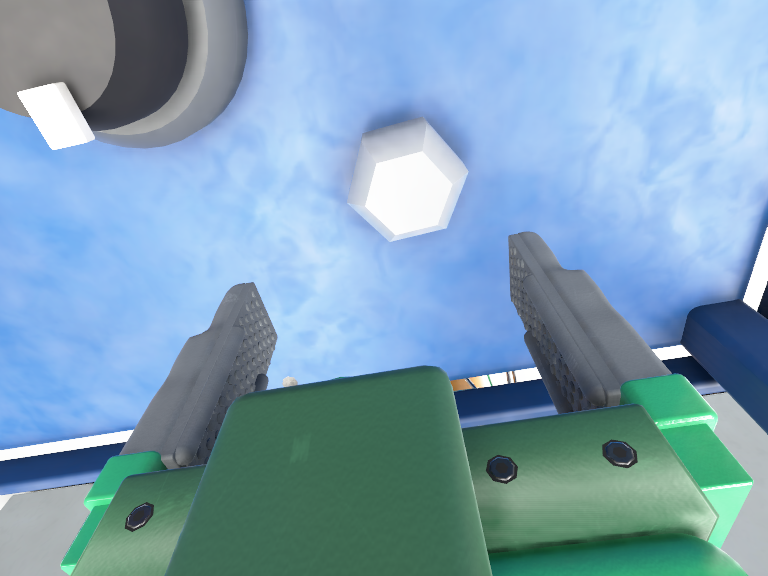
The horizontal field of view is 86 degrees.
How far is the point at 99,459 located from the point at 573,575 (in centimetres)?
46.6

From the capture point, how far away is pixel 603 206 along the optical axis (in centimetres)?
28.2

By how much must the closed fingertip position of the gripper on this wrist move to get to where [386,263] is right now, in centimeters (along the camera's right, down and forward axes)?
(0.2, -1.9, 14.5)

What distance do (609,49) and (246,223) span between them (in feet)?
0.806

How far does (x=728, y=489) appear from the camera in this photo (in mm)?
66

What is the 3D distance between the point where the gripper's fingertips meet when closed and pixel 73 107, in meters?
0.142

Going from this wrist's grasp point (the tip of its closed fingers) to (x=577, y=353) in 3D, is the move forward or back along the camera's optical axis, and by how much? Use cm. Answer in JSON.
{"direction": "back", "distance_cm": 6.4}

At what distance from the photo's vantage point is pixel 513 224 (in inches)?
11.34

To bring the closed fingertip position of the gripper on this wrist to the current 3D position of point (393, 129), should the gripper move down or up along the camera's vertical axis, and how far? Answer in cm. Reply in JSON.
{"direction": "up", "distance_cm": 9.3}

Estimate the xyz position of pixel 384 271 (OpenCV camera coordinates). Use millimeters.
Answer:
(0, -12, 307)

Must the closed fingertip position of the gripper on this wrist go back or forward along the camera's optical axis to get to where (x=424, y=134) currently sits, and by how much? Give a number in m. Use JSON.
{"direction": "forward", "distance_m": 0.070}

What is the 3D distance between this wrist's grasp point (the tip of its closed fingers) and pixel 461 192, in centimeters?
14.3

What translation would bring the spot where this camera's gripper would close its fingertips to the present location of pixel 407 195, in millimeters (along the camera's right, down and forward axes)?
(13, -54, 80)

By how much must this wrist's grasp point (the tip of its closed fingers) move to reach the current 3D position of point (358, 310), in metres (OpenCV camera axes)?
(-0.020, 0.017, 0.167)

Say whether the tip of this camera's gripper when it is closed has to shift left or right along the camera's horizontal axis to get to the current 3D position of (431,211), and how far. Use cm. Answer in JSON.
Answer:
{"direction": "right", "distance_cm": 2.8}

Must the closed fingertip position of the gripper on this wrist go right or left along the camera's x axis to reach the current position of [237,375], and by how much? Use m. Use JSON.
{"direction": "left", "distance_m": 0.046}

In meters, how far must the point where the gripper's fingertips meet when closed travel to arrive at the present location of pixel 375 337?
0.187

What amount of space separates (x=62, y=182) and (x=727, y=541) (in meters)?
1.677

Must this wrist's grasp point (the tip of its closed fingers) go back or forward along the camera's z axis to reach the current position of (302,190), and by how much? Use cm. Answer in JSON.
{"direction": "forward", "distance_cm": 11.4}

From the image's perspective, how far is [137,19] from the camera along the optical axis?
0.159 m
